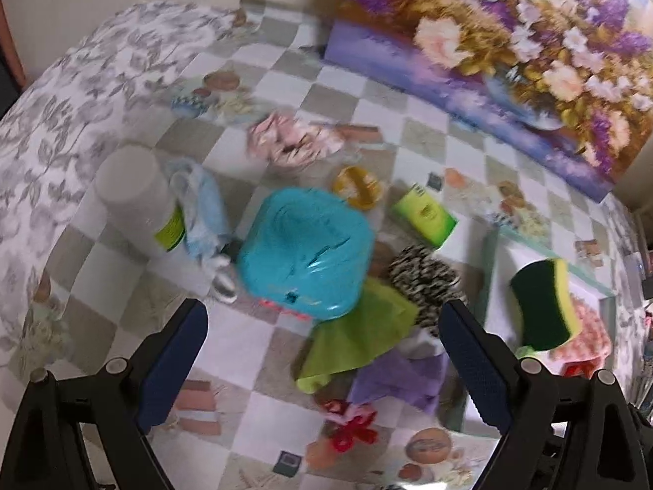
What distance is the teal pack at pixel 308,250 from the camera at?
Approx. 7.7 inches
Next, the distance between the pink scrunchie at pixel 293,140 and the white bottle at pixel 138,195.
Approx. 6.8 inches
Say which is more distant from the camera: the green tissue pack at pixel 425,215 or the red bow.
The green tissue pack
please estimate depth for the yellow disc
Approx. 12.3 inches
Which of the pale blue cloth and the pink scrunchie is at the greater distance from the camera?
The pink scrunchie
